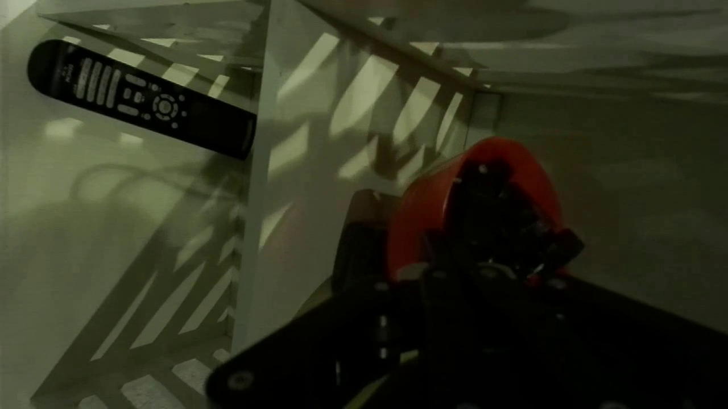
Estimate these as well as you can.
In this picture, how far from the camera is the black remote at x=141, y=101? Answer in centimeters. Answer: 41.2 cm
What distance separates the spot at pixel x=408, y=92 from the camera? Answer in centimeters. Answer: 27.8 cm
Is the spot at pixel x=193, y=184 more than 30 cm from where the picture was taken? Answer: Yes
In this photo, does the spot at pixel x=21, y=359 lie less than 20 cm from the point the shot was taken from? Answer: No
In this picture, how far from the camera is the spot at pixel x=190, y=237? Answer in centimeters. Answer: 52.5 cm
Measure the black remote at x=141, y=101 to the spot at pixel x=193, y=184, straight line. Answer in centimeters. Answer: 12.5 cm
